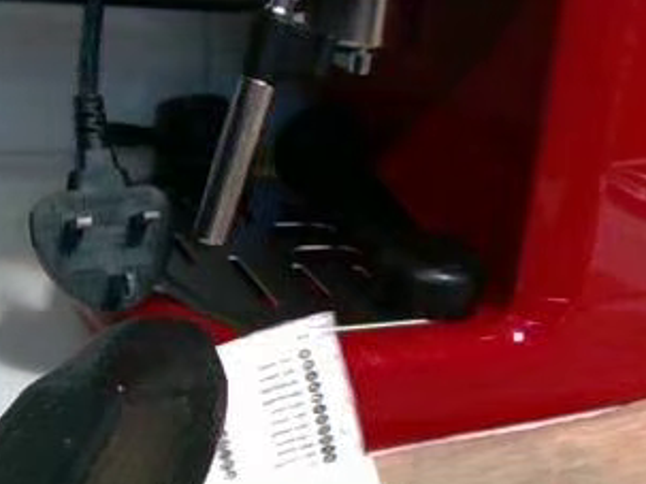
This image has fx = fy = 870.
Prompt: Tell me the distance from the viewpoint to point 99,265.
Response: Point 99,265 sits 30.1 cm from the camera.

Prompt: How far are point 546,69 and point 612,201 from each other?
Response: From point 546,69 to point 612,201 it is 5.8 cm.

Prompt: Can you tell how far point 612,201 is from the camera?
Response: The z-distance from the camera to point 612,201 is 31.8 cm.

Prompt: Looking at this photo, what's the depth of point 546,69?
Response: Point 546,69 appears at a camera distance of 29.7 cm.

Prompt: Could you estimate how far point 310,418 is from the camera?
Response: Looking through the camera, point 310,418 is about 28.7 cm away.

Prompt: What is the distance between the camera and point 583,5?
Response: Point 583,5 sits 28.7 cm from the camera.

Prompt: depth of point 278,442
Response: Relative to the camera, point 278,442 sits at a depth of 28.3 cm.

